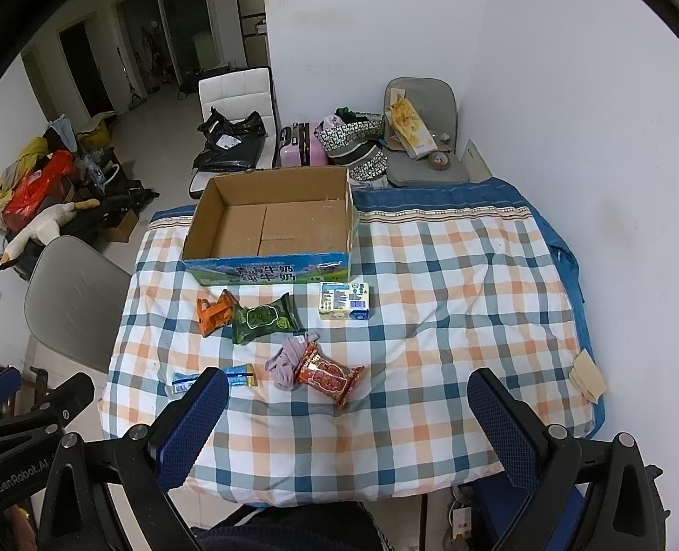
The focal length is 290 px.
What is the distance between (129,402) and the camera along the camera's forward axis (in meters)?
0.427

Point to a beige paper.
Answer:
(588, 374)

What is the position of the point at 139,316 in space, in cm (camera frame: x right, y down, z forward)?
(-46.5, 9.0, 54.6)

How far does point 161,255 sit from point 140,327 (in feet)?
0.622

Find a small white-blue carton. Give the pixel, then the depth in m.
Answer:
(344, 301), 0.521 m

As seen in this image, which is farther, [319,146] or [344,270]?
[319,146]

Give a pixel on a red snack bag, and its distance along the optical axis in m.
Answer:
(328, 374), 0.470 m

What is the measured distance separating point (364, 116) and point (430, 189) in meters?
0.824

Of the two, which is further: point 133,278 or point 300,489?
point 133,278

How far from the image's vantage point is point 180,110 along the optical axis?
2.641 metres

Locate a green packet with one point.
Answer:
[264,318]

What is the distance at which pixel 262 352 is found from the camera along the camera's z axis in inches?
19.92

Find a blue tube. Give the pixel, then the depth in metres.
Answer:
(238, 375), 0.467 metres

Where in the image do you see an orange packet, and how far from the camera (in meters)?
(215, 312), 0.510 meters

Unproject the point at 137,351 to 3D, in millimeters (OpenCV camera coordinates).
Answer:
(-437, 159, 493)

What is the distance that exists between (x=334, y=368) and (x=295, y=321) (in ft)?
0.374

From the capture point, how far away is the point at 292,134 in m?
1.295

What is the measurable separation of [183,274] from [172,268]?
41 millimetres

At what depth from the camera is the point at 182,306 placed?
55.0 centimetres

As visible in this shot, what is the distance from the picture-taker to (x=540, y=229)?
620 mm

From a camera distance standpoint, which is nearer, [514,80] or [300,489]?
[300,489]

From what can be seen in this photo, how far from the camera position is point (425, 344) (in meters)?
0.513

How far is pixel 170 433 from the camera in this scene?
0.222 ft
